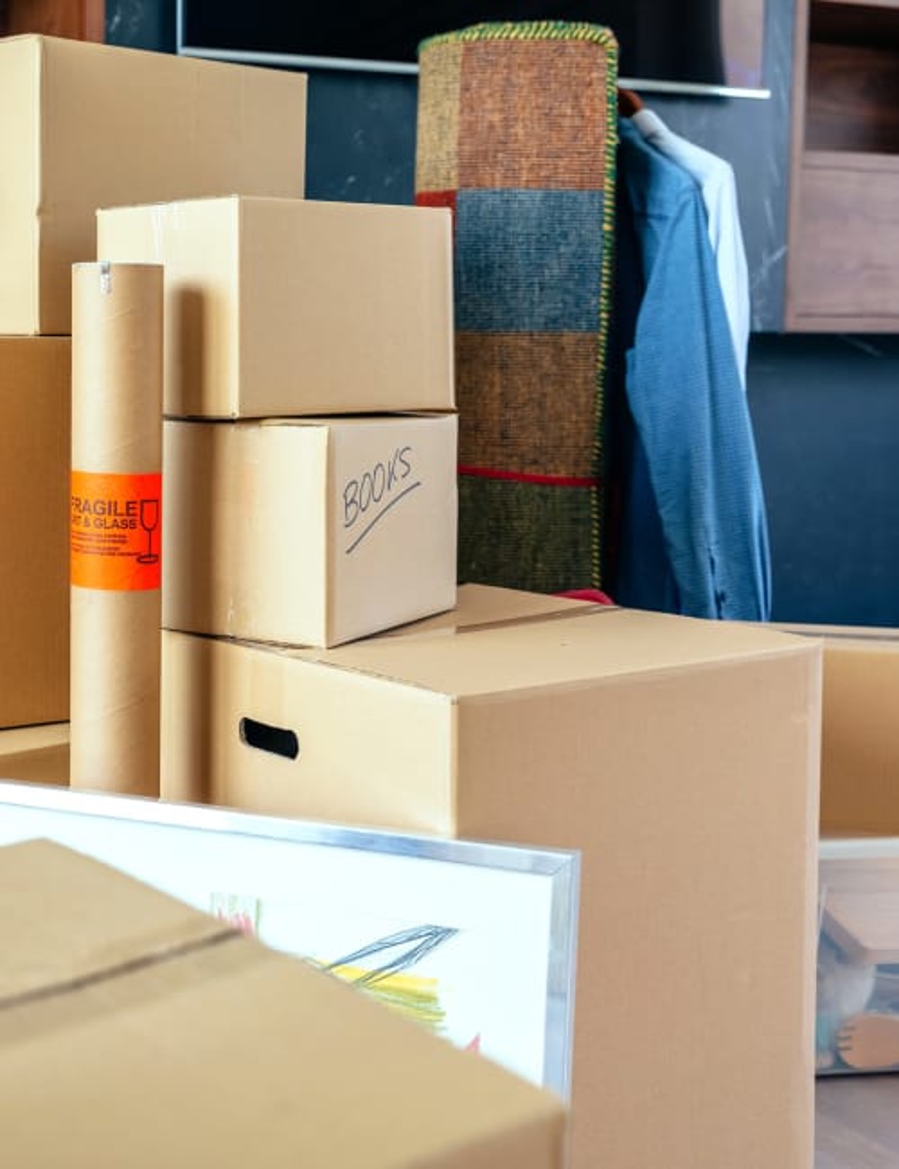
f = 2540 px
> Camera distance of the rolled up rug?
A. 1.25 metres
B. 2.15 metres
C. 0.72 metres
D. 3.71 metres
D
> Which object has the greater depth, the blue hanging shirt at (682, 410) or the cardboard mailing tube?
A. the blue hanging shirt
B. the cardboard mailing tube
A
> how far away is point (148, 315) from the camera in this shot
A. 2.76 metres
B. 1.30 metres
C. 0.61 metres
A
